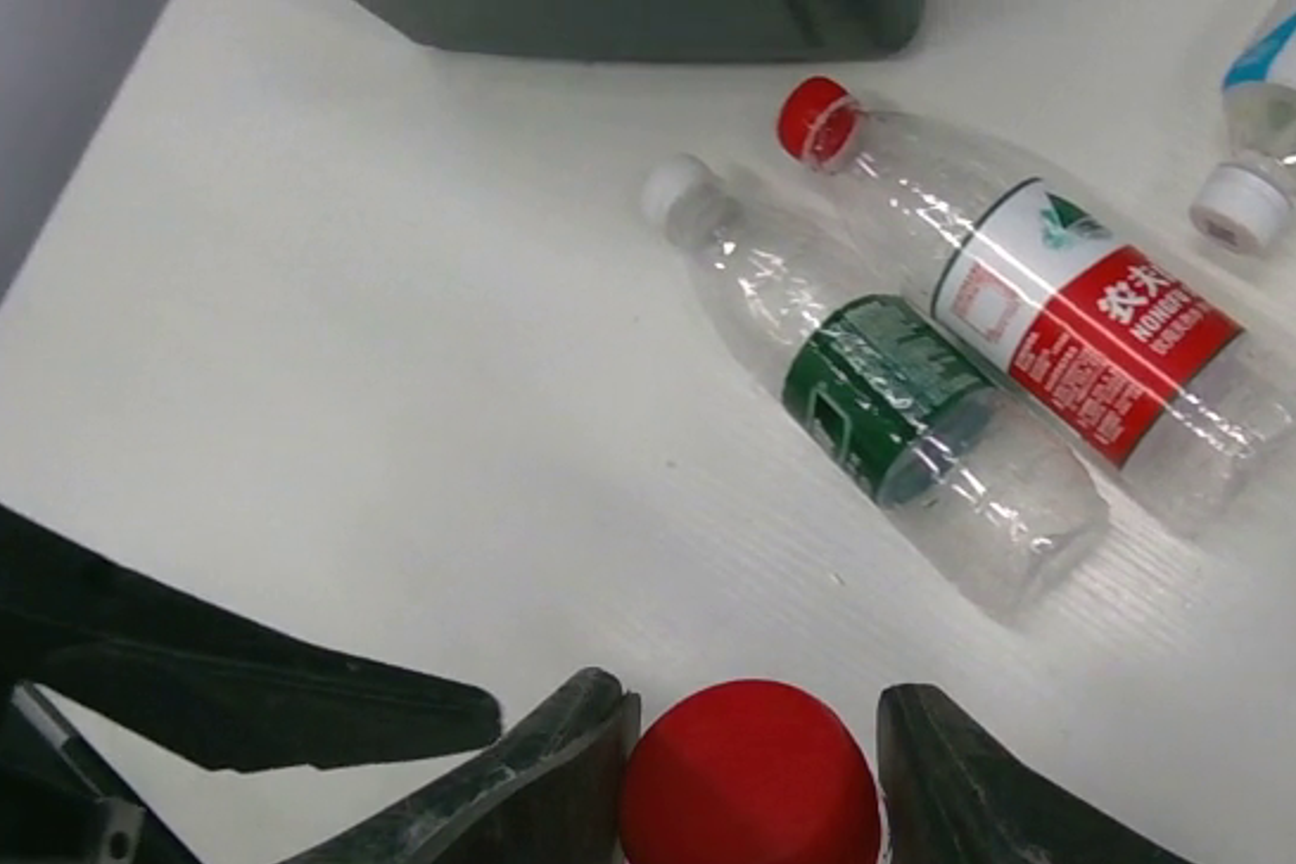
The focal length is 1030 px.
Which half of the photo would a careless crop have to discard to lose the bottle at pixel (1045, 288), left or right?
right
Would a gripper starting at the left edge of the image have less or more risk of hitting the bottle at pixel (1045, 288) than one at the right edge?
less
